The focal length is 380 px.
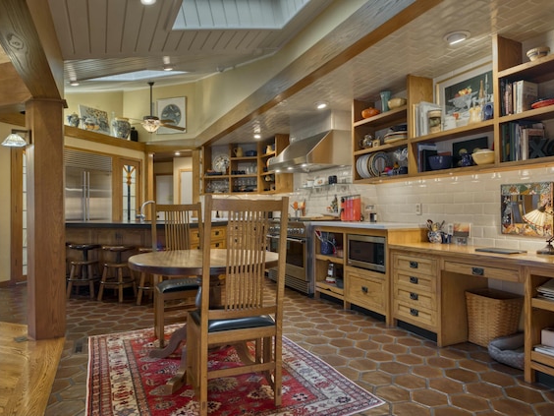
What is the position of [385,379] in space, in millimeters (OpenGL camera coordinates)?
(712, -1119, -2438)

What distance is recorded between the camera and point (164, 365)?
8.82 ft

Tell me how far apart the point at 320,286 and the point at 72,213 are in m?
5.12

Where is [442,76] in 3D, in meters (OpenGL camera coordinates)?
(1.66, 1.32, -3.70)

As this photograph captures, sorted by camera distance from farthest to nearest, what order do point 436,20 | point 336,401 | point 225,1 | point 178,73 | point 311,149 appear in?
1. point 178,73
2. point 311,149
3. point 225,1
4. point 436,20
5. point 336,401

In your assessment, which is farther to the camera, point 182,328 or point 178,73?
point 178,73

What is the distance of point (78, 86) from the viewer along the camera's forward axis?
7.59 metres

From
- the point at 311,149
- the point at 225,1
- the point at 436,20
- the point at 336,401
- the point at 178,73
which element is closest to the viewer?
the point at 336,401

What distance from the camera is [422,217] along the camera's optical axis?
3.94 m

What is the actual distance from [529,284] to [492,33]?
1.87m

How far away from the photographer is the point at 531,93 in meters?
2.72

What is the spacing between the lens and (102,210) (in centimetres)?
768

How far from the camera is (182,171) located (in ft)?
31.3

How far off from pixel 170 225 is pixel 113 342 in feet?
3.55

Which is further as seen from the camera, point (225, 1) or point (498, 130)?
point (225, 1)

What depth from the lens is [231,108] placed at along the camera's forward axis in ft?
19.6

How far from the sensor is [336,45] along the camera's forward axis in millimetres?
3158

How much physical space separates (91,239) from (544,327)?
497cm

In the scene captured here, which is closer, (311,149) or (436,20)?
(436,20)

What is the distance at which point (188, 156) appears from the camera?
9.37 meters

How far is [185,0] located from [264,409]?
10.6ft

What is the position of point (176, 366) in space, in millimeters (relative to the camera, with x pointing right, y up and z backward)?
(-706, -1112, -2669)

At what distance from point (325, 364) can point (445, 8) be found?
254cm
